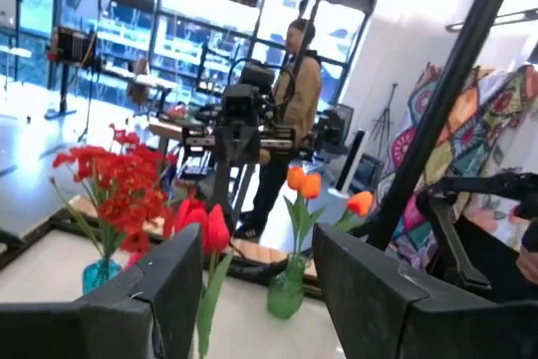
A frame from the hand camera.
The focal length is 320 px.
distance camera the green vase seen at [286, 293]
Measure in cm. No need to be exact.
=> 65 cm
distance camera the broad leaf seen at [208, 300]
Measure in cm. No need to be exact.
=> 32 cm
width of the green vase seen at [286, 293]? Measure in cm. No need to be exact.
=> 7 cm
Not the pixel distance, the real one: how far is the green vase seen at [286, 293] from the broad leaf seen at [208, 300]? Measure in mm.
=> 371 mm
